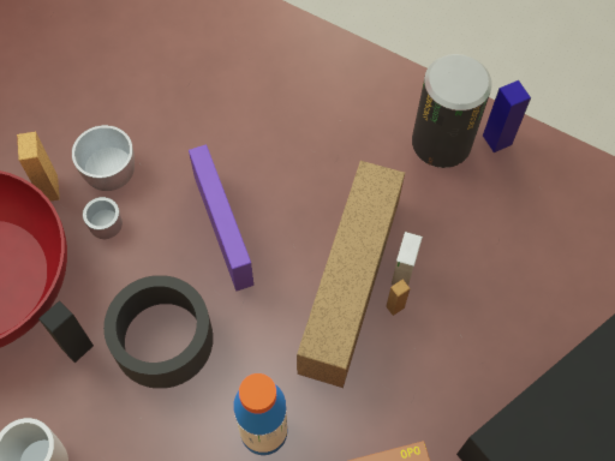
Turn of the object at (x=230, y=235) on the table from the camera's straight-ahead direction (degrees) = 21 deg
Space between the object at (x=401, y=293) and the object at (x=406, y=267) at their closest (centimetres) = 1.3 cm
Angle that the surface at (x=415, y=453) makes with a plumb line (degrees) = 90 deg
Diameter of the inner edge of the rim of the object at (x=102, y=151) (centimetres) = 5.8 cm
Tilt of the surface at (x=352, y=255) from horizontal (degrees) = 0 deg
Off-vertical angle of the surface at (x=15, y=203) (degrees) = 36 deg
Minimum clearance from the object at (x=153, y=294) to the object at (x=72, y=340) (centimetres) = 1.8 cm
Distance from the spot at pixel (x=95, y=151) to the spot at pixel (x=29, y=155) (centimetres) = 11.2 cm
